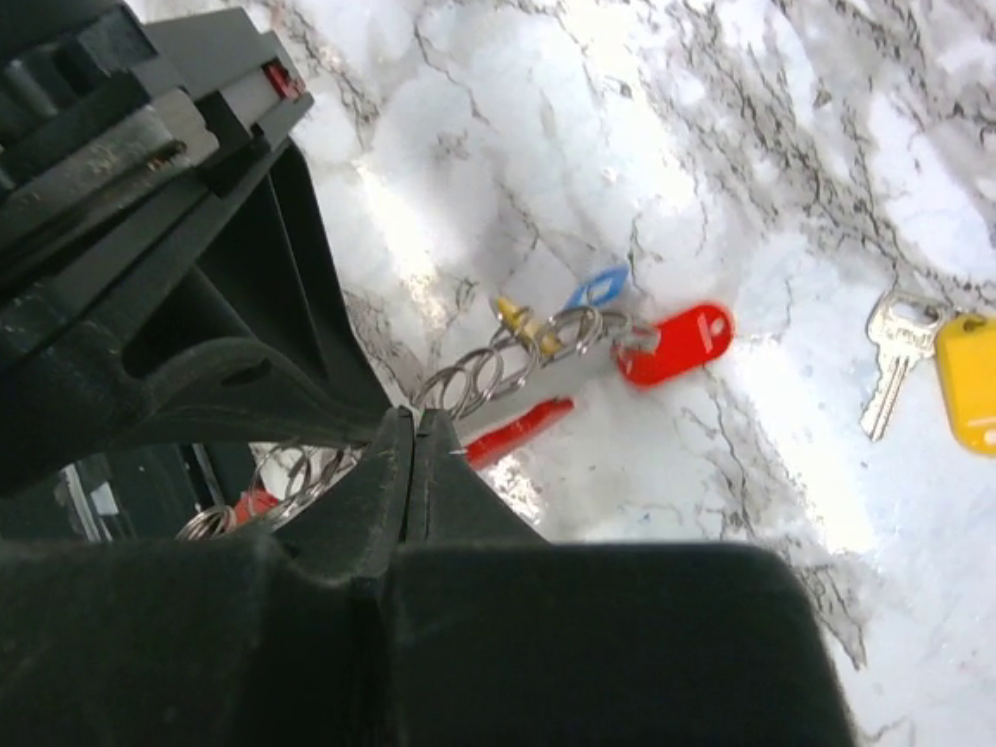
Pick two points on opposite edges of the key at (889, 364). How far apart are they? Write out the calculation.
Physical size: about 5.0 cm
Edges: (863, 428), (917, 297)
Size in the image = sqrt((917 - 863)^2 + (428 - 297)^2) = 142 px
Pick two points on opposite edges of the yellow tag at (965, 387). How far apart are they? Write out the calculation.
Physical size: about 4.5 cm
Edges: (965, 316), (965, 445)
Size in the image = 445 - 316 = 129 px
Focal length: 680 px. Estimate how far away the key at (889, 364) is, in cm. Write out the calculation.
Depth = focal length * physical size / size in the image = 680 * 5.0 / 142 = 23.9 cm
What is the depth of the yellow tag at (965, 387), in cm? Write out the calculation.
Depth = focal length * physical size / size in the image = 680 * 4.5 / 129 = 23.7 cm
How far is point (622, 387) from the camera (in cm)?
26.7
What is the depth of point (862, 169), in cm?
24.1
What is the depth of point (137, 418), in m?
0.072
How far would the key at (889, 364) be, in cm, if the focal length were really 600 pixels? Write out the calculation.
Depth = focal length * physical size / size in the image = 600 * 5.0 / 142 = 21.1 cm
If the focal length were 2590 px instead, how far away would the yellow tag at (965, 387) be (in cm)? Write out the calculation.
Depth = focal length * physical size / size in the image = 2590 * 4.5 / 129 = 90.3 cm
